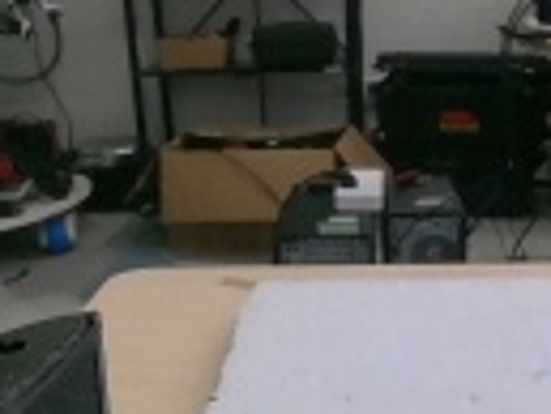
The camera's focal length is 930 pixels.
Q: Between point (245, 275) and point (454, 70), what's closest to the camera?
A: Point (245, 275).
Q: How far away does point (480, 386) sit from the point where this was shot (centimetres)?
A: ~34.6 cm.
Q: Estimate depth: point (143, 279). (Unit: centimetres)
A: ~55.1 cm.
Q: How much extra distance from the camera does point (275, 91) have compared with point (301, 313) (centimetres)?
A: ~285.1 cm.
